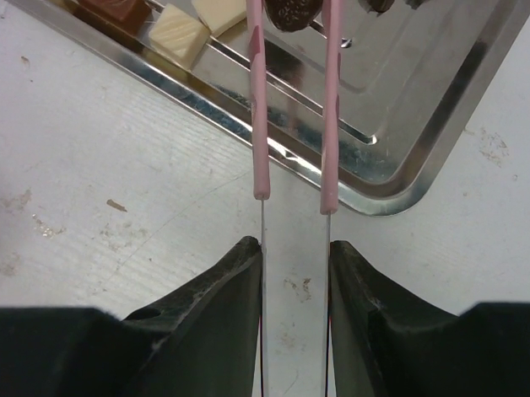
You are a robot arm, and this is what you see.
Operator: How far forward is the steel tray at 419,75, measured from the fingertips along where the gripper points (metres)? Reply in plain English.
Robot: 0.135 metres.
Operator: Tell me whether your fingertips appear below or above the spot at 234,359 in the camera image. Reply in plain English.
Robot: The fingertips appear above the spot at 234,359 in the camera image.
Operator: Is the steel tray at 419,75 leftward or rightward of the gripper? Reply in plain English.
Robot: Right, that's it.
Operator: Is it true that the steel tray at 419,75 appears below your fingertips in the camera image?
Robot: No.
